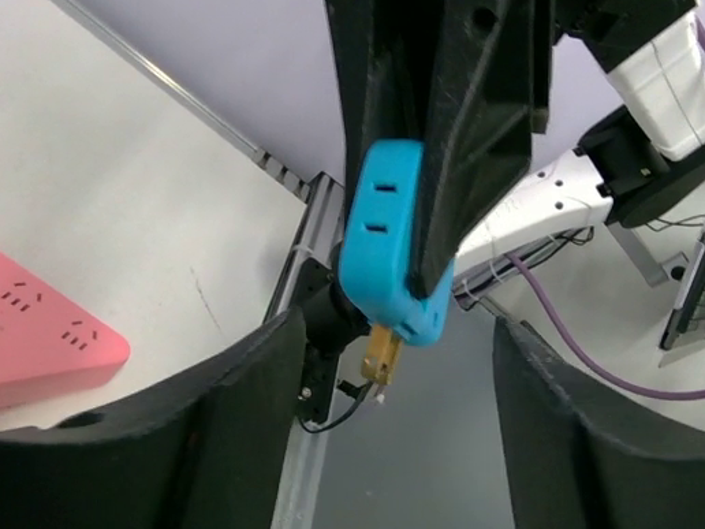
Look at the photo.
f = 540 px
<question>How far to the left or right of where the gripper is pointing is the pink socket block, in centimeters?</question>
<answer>23 left</answer>
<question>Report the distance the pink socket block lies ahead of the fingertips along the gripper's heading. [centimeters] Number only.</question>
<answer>9</answer>
